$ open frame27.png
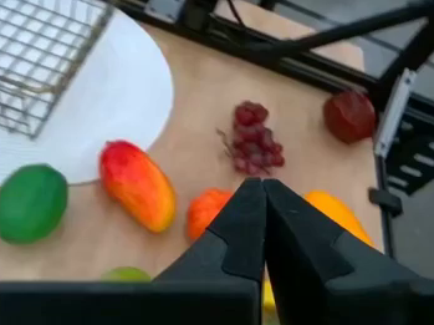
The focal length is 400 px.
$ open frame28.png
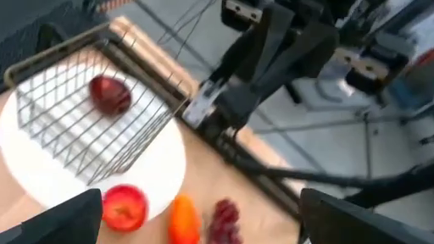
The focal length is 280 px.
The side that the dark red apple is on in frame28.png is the left.
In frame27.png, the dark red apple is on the right.
